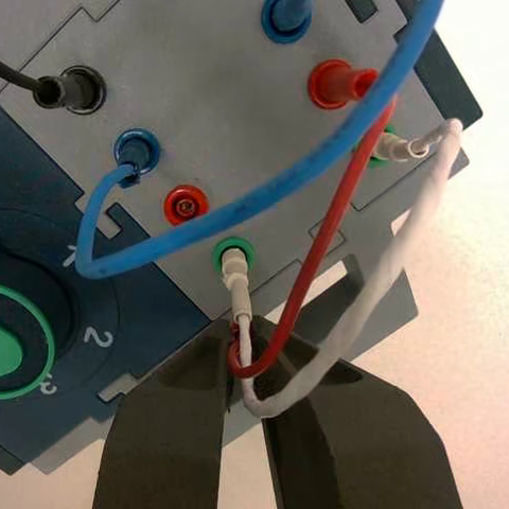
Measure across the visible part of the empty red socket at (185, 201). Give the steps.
Actual size: about 1.4 cm
Endpoints: (163, 211), (204, 194)
Size in the image = sqrt((204 - 163)^2 + (211 - 194)^2) = 44 px
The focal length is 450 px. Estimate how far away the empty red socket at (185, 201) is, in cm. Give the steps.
Distance = focal length * actual size / size in the image = 450 * 1.4 / 44 = 14.3 cm
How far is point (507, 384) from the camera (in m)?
0.28
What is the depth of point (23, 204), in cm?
14.3
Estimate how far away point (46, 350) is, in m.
0.14
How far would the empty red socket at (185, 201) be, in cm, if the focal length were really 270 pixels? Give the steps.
Distance = focal length * actual size / size in the image = 270 * 1.4 / 44 = 8.6 cm
